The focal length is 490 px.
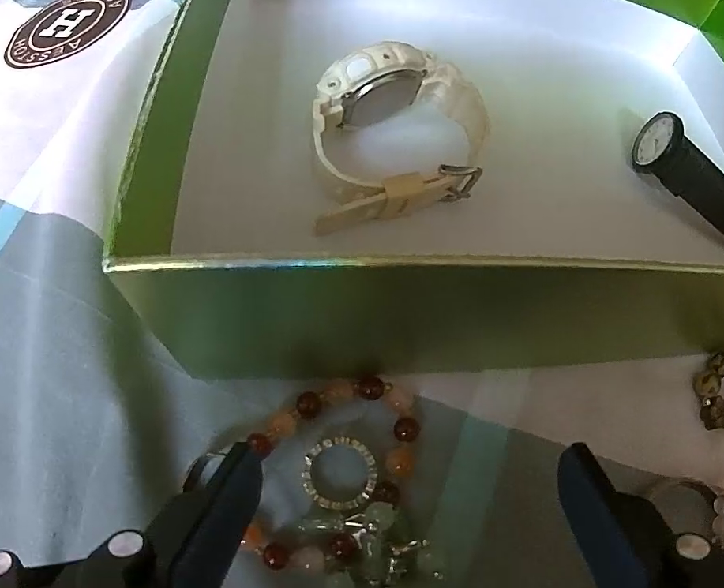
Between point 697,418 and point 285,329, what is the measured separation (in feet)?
0.514

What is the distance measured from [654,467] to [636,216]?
108 millimetres

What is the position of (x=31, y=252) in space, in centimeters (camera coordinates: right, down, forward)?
(-12.5, -1.8, 15.3)

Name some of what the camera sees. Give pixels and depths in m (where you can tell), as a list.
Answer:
- black watch [698, 175]: 0.172 m
- orange-red bead bracelet [329, 460]
- white watch [401, 127]: 0.192 m
- green box [407, 310]: 0.100 m

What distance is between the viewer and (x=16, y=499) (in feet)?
0.377

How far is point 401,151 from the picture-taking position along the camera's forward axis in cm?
18.6

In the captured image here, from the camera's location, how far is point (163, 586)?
0.064 metres

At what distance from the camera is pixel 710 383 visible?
0.150 metres

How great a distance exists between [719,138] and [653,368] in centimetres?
17.3

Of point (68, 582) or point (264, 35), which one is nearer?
point (68, 582)

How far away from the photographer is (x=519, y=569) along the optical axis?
124 millimetres

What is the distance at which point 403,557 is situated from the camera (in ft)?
0.391

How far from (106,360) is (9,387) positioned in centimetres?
4.3

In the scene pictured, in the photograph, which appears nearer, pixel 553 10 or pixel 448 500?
pixel 448 500

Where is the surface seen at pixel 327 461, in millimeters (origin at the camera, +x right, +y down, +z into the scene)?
(-11, 48, 135)

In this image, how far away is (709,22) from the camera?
0.685 ft

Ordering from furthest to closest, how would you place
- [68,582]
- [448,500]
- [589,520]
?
[448,500] → [589,520] → [68,582]

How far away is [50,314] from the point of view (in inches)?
5.38
